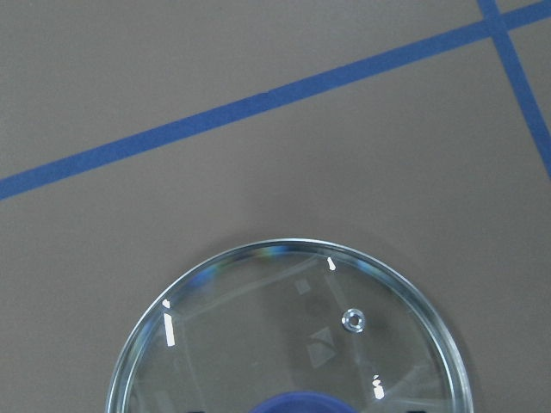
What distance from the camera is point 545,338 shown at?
0.22 metres

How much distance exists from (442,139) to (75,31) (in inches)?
8.31

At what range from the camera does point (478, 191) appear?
22.2cm

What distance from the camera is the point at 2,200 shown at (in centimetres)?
20.7

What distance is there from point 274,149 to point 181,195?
56mm

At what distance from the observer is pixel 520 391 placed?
0.702 feet

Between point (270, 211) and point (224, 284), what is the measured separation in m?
0.05

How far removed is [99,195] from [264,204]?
0.286 ft

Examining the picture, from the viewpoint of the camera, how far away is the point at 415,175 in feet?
0.73

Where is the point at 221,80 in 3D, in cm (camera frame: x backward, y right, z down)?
(-21.9, -3.0, -7.0)

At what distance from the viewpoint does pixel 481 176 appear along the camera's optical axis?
22.3cm

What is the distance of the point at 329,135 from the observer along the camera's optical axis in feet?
0.72

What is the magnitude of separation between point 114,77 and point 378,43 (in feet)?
0.48

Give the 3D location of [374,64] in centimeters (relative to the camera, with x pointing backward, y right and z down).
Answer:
(-22.5, 5.6, -8.1)

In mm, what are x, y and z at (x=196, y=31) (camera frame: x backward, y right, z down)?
(-221, -44, -98)

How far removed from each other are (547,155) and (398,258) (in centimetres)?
10.5

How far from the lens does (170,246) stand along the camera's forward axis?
211 mm

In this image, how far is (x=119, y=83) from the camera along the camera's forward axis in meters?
0.22
